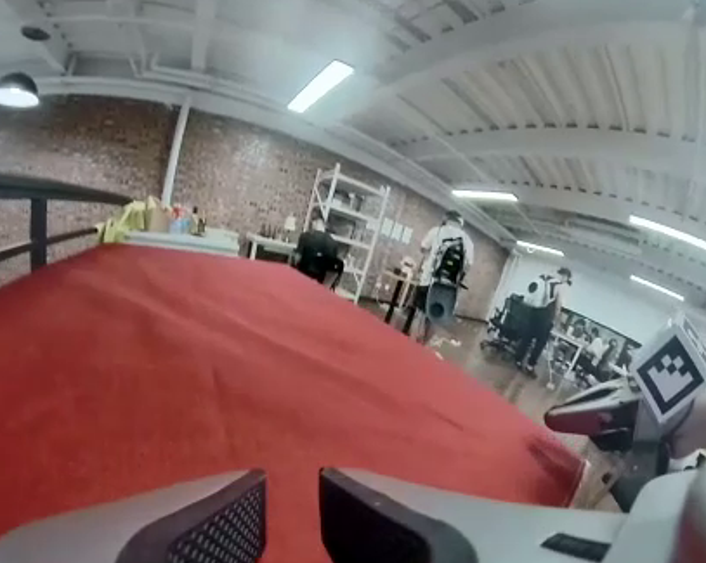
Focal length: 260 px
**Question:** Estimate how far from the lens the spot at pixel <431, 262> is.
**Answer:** 272.7 cm

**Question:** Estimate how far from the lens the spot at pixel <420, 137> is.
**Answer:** 390.8 cm

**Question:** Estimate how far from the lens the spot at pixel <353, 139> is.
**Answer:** 385.8 cm

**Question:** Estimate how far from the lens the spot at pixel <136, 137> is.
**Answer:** 247.9 cm

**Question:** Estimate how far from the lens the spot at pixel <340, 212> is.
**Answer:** 378.0 cm

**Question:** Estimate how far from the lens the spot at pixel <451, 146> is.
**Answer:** 365.8 cm

